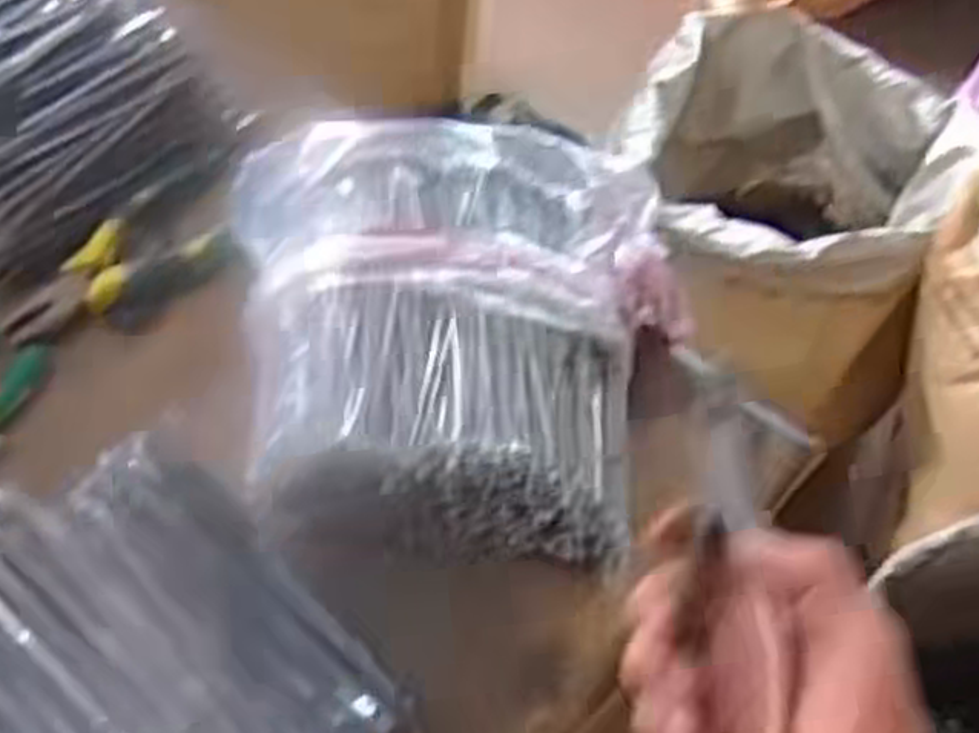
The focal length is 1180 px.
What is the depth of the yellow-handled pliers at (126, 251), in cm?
65.3
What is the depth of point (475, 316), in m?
0.525
